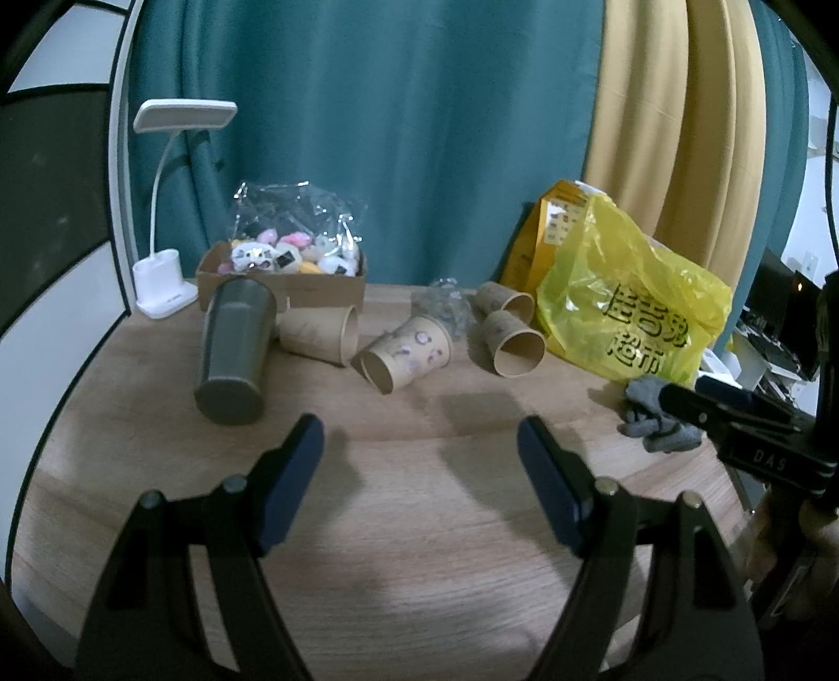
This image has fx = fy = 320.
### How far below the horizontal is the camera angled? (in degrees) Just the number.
33

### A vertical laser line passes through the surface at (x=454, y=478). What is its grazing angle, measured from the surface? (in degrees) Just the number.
90

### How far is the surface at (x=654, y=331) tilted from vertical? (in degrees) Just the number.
27

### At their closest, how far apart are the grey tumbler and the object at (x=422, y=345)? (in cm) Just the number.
10.0

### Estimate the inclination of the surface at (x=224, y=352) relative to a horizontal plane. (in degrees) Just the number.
11

